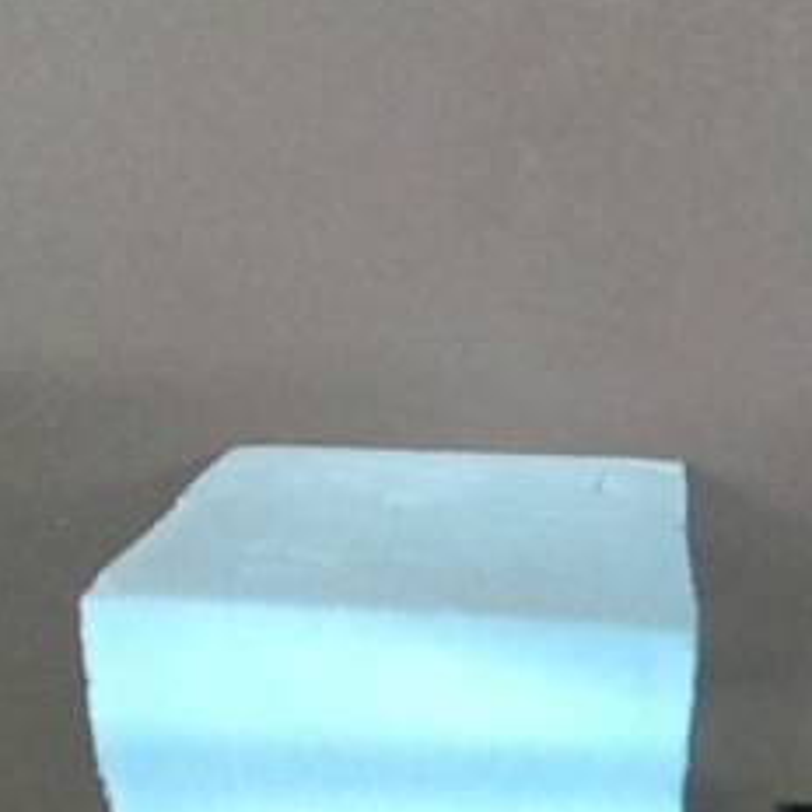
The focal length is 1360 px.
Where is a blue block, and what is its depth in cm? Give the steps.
Pixel: (390, 677)
Edges: (107, 790), (680, 810)
Apparent span = √((680 - 107)² + (810 - 790)²) = 573 px
Real span ≈ 5.7 cm
Depth = focal length · real span / apparent span = 1360 · 5.7 / 573 = 13.5 cm
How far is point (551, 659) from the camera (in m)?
0.129
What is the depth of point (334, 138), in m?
0.179
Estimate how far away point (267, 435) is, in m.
0.188
